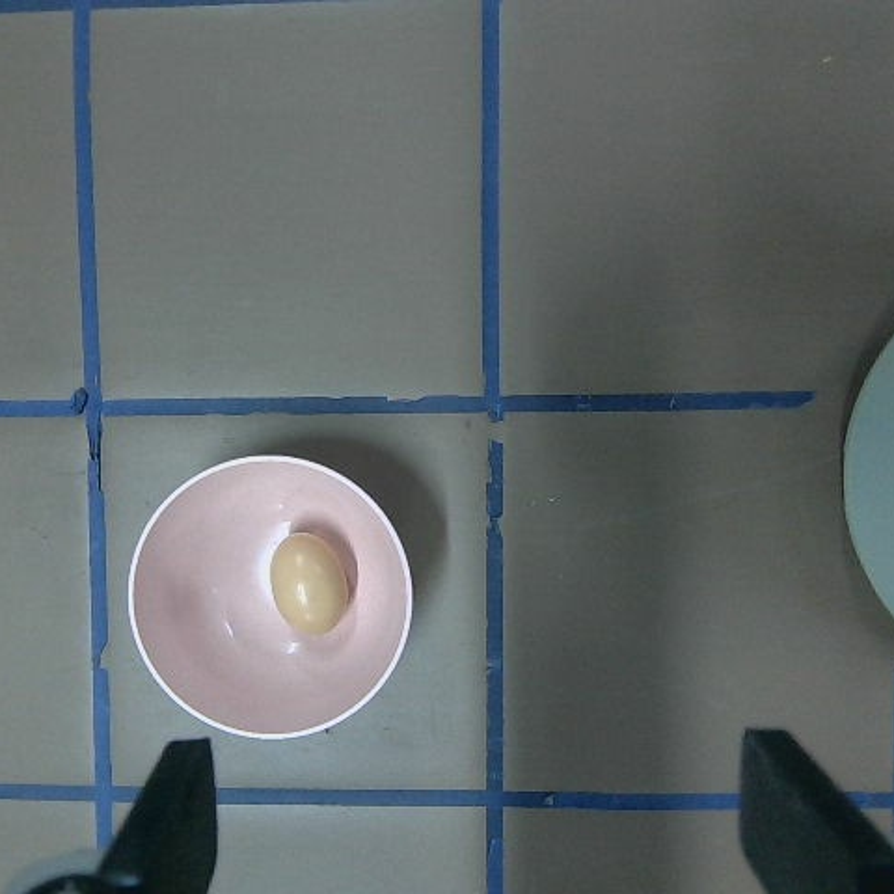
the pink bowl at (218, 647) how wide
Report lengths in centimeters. 15.0
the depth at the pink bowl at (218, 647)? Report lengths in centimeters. 49.4
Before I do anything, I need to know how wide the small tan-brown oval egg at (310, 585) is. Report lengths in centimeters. 4.2
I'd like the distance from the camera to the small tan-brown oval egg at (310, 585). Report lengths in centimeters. 48.3
